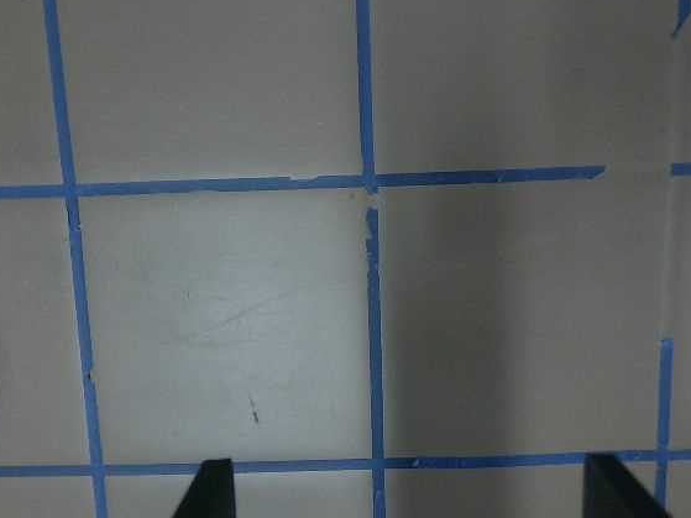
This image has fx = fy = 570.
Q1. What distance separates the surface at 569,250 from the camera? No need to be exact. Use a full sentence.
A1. Relative to the camera, the surface at 569,250 sits at a depth of 0.46 m.

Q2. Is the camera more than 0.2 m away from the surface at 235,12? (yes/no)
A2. yes

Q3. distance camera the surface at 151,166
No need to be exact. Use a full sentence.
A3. The surface at 151,166 is at a depth of 0.46 m.

